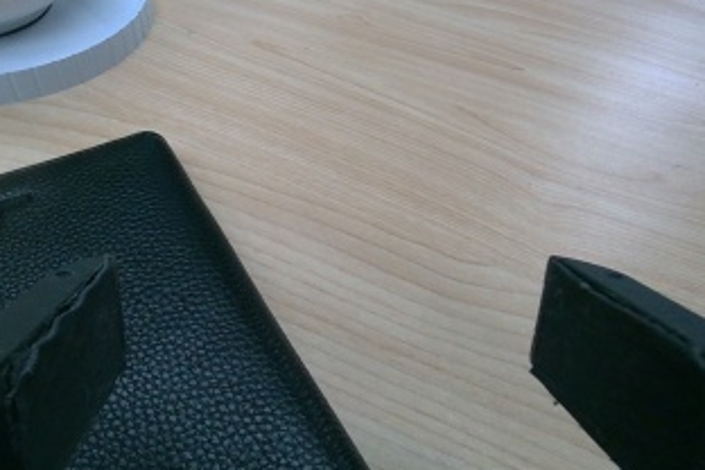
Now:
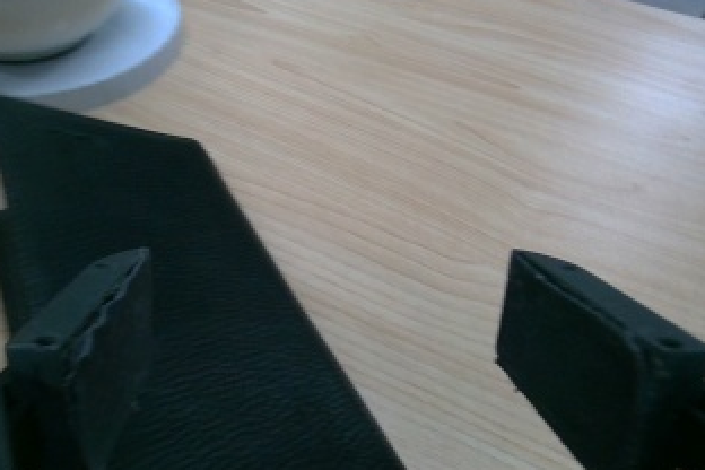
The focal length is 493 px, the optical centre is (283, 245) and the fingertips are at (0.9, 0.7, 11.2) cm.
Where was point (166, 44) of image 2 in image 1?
[133, 22]
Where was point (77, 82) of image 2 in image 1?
[29, 63]
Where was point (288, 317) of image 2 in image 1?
[263, 332]
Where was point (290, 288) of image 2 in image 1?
[265, 297]
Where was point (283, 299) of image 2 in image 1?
[257, 311]
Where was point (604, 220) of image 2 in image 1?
[626, 214]
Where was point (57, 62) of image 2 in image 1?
[7, 40]
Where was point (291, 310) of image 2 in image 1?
[266, 324]
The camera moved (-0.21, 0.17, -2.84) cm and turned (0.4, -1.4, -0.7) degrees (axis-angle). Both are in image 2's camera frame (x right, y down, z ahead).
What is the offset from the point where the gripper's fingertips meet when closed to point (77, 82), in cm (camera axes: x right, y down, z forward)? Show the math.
Match in image 1: (29, 63)
Lens distortion: small
With the camera's turn undone = (29, 63) rotated by (-0.4, 1.4, 0.7) degrees = (47, 66)
Shift in x = 47 - 77 = -30 px
Pixels from centre = 47 - 283 = -236 px
Depth = (focal length × move right - pixels from centre × move ahead) / shift = (493 × (-0.21) - (-236) × (-2.84)) / (-30) = (-103.53 - 670.24) / (-30) = -773.77 / (-30) = 25.8 cm
Right of the camera = (x - centre x) × depth / focal length = (77 - 283) × 25.8 / 493 = -10.8 cm
Down from the camera = (y - centre y) × depth / focal length = (82 - 245) × 25.8 / 493 = -8.5 cm
From the fingertips = (right, down, depth) - fingertips = (-10.8, -8.5, 25.8) - (0.9, 0.7, 11.2) = (-11.7, -9.2, 14.6) cm
If I closed now, would that point be between the fingertips? no
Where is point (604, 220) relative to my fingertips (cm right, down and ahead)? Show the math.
Match in image 1: (626, 214)
Lens distortion: small
With the camera's turn undone = (626, 214) rotated by (-0.4, 1.4, 0.7) degrees = (644, 221)
Shift in x = 644 - 604 = 40 px
Pixels from centre = 644 - 283 = 361 px
Depth = (focal length × move right - pixels from centre × move ahead) / shift = (493 × (-0.21) - 361 × (-2.84)) / 40 = (-103.53 - (-1025.24)) / 40 = 921.71 / 40 = 23.0 cm
Right of the camera ≈ 15.1 cm
Down from the camera ≈ -1.2 cm
From the fingertips = (right, down, depth) - fingertips = (15.1, -1.2, 23.0) - (0.9, 0.7, 11.2) = (14.2, -1.9, 11.8) cm
If I closed now, would that point be between the fingertips? no
